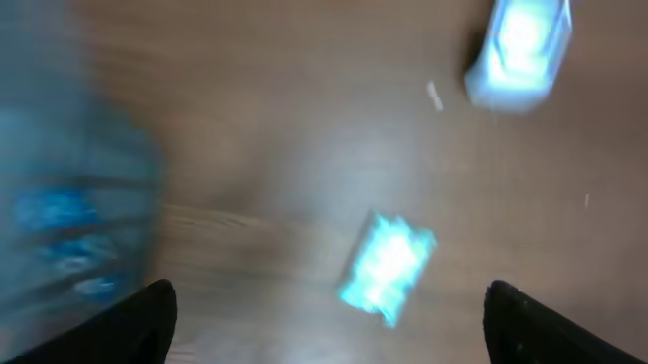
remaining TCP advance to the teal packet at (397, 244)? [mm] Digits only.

270

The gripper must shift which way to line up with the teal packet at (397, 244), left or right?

right

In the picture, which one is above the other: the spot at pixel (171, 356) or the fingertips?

the fingertips

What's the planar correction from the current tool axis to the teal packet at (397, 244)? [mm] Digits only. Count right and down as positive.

(91, 181)

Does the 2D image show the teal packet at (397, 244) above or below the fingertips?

above

